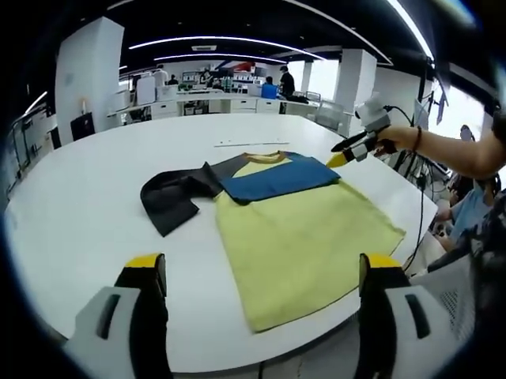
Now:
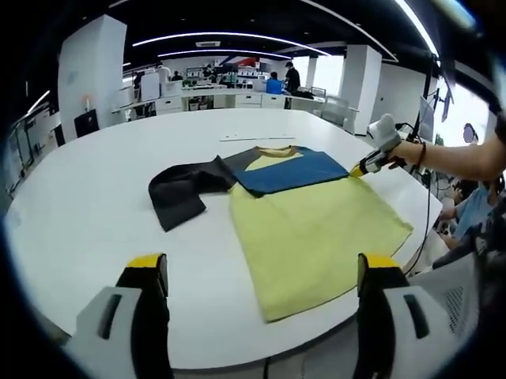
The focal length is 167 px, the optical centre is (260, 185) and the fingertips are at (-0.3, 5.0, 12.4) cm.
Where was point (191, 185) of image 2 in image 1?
[180, 190]
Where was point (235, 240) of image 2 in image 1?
[221, 249]
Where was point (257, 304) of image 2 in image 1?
[243, 315]
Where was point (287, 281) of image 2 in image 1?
[274, 290]
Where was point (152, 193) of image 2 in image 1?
[144, 200]
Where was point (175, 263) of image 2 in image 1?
[168, 267]
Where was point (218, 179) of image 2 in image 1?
[205, 187]
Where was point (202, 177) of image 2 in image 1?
[191, 182]
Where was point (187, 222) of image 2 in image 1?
[181, 225]
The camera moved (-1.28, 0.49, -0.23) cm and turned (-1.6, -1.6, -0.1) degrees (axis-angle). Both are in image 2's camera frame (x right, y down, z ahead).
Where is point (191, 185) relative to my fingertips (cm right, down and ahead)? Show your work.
In image 1: (180, 190)
Lens distortion: small
With the camera's turn undone = (180, 190) rotated by (1.6, 1.6, 0.1) degrees = (186, 185)
Parallax in x = 186 - 191 = -5 px, too small to triangulate
Estimated depth ≈ 32.5 cm
Right of the camera ≈ -14.2 cm
Down from the camera ≈ -0.1 cm
From the fingertips = (right, down, depth) - fingertips = (-14.2, -0.1, 32.5) - (-0.3, 5.0, 12.4) = (-13.9, -5.1, 20.1) cm
Between the fingers? no
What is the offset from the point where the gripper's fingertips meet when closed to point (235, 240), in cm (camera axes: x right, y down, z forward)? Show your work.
In image 1: (221, 249)
Lens distortion: small
With the camera's turn undone = (221, 249) rotated by (1.6, 1.6, 0.1) degrees = (226, 243)
Parallax in x = 226 - 235 = -9 px, too small to triangulate
Estimated depth ≈ 25.0 cm
Right of the camera ≈ -4.0 cm
Down from the camera ≈ 8.6 cm
From the fingertips = (right, down, depth) - fingertips = (-4.0, 8.6, 25.0) - (-0.3, 5.0, 12.4) = (-3.7, 3.6, 12.6) cm
Between the fingers? no
